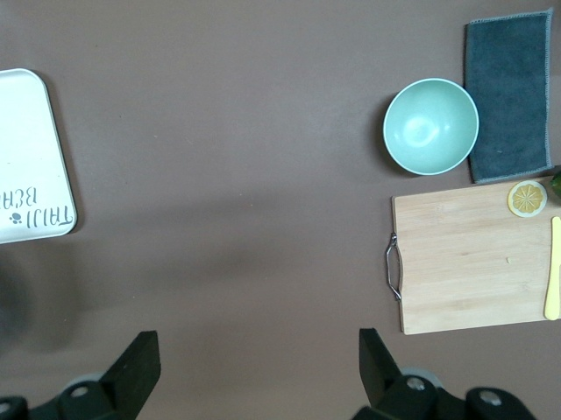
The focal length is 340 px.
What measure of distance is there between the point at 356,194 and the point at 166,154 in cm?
31.0

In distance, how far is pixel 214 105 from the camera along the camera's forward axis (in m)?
0.528

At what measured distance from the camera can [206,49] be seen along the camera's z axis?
0.516 m

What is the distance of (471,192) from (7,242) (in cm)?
77.0

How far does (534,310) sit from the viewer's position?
1.823 ft

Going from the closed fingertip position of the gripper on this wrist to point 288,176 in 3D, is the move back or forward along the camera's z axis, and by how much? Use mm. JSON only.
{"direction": "forward", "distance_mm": 379}

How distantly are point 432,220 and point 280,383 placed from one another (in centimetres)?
38.5

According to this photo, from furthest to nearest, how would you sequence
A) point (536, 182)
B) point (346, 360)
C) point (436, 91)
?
point (346, 360)
point (536, 182)
point (436, 91)

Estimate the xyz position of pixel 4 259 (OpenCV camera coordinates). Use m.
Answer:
(-0.477, 0.083, 0.577)

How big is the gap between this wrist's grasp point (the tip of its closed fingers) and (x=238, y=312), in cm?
43.7

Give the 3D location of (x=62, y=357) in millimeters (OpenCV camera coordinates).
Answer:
(-395, 263, 603)

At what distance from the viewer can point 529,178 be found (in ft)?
1.746

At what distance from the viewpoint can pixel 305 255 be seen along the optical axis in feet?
1.843

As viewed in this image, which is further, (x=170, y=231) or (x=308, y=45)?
(x=170, y=231)

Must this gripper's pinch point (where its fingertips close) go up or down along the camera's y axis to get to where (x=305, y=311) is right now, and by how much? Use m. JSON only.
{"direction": "down", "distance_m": 0.112}

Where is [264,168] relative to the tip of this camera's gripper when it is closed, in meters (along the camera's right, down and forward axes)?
(-0.018, -0.128, 0.378)

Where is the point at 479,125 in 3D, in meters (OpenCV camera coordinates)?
(0.303, -0.133, 0.519)

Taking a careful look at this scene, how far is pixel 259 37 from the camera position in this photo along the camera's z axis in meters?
0.511

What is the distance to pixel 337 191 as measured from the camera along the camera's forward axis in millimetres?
544

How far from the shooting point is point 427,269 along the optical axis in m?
0.550

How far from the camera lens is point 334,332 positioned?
582 millimetres

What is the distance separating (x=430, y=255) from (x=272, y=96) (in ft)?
1.175

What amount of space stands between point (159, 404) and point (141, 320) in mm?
166

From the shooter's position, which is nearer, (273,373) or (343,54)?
(343,54)

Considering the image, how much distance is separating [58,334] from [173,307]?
21.7 cm

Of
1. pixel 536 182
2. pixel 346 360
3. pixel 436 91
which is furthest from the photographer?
pixel 346 360
